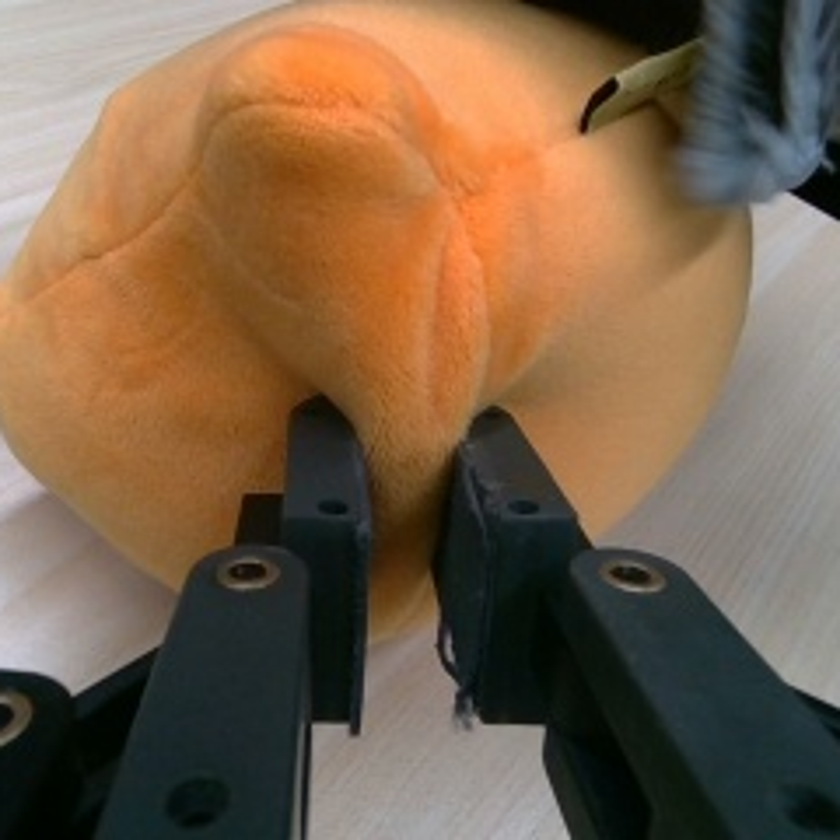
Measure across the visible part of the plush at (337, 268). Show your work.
True size ≈ 11.2 cm
Edges: (127, 85), (621, 514)
Apparent size = √((621 - 127)² + (514 - 85)²) = 654 px
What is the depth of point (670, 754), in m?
0.051
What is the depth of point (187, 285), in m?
0.098
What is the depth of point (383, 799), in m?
0.145
